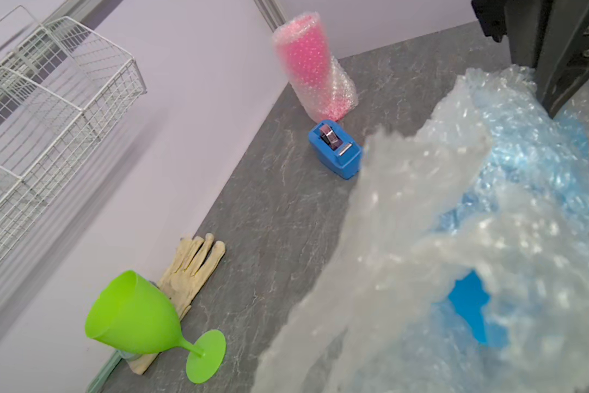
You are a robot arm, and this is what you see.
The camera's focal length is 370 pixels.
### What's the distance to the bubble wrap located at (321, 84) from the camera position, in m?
roughly 0.685 meters

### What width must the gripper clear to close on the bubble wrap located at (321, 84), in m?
roughly 0.093 meters

